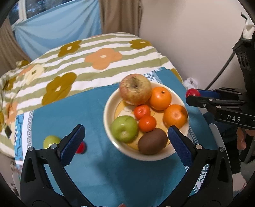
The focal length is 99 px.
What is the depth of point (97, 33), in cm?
116.5
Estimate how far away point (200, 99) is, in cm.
12.5
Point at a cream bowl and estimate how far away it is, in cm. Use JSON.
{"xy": [110, 105], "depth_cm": 21.9}
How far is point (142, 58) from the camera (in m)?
0.68
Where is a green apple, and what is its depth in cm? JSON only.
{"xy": [124, 128], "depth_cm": 16.8}
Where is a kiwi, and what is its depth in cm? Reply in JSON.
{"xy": [152, 142], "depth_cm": 16.4}
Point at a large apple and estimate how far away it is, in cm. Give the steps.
Pixel: (135, 89)
Edges: (133, 105), (137, 73)
Size in the image = sqrt((137 - 133)**2 + (105 - 73)**2) = 32 px
Real size ~ 6.8 cm
Depth = focal length * real size / size in the image = 99 * 6.8 / 32 = 21.0 cm
